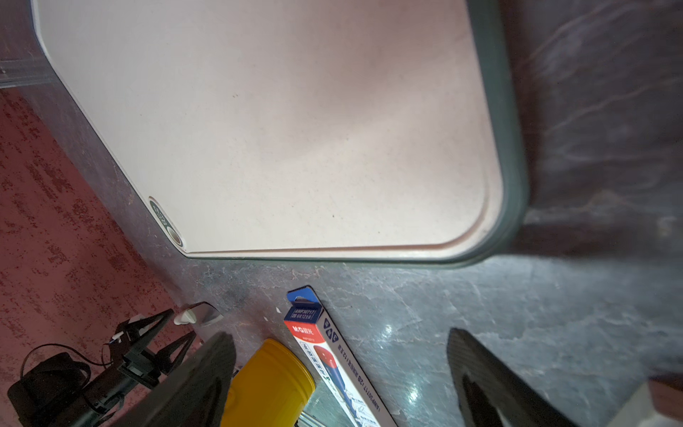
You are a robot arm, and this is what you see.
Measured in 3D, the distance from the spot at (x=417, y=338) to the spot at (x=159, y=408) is 0.141 m.
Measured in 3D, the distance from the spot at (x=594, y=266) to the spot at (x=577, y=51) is 0.068 m.
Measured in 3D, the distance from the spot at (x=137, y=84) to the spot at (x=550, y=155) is 0.265 m.
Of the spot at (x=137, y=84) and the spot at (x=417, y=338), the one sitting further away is the spot at (x=137, y=84).
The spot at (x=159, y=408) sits 0.061 m from the camera.
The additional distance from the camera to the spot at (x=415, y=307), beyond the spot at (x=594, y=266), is 0.060 m.
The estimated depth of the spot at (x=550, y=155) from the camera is 0.077 m.
